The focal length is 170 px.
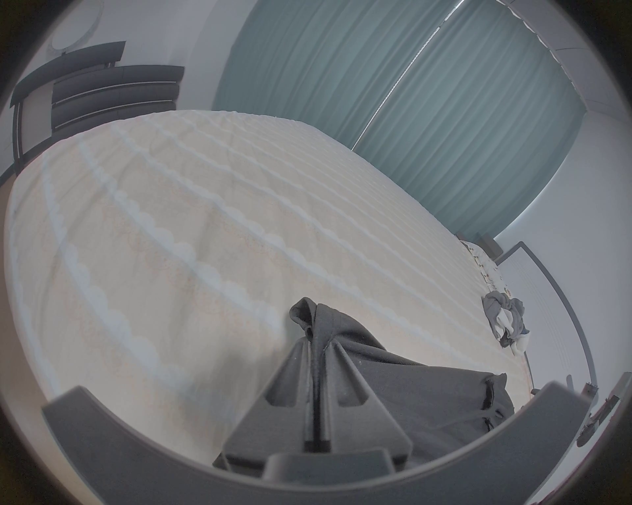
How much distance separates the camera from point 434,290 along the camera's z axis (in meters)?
0.318

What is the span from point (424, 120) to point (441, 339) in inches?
62.12

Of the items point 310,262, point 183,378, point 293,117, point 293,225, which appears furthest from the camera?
point 293,117

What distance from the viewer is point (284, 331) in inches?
5.17

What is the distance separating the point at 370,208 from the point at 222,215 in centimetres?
34.9

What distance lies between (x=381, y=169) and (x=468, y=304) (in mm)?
1321

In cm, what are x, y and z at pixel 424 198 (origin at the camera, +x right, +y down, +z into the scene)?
(100.3, -49.8, 136.6)

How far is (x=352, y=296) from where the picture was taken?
7.68 inches

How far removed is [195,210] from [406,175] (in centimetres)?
161.3

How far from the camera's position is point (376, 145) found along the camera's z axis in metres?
1.258

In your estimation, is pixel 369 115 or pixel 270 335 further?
pixel 369 115

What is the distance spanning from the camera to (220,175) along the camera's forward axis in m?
0.212

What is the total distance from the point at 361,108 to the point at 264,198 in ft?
4.874

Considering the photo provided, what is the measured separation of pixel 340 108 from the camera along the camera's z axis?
3.806ft

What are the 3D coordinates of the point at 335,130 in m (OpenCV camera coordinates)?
(0.180, -1.057, 1.284)

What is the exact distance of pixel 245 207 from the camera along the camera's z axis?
19.7 cm

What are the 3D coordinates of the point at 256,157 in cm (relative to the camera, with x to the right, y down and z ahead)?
(-11.4, -18.5, 29.9)

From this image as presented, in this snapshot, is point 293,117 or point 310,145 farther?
point 293,117

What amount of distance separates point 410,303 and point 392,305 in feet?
0.165

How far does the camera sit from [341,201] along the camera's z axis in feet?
1.149

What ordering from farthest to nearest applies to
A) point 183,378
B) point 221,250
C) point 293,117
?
point 293,117 > point 221,250 > point 183,378

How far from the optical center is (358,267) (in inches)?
9.24

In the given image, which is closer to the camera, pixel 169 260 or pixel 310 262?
pixel 169 260
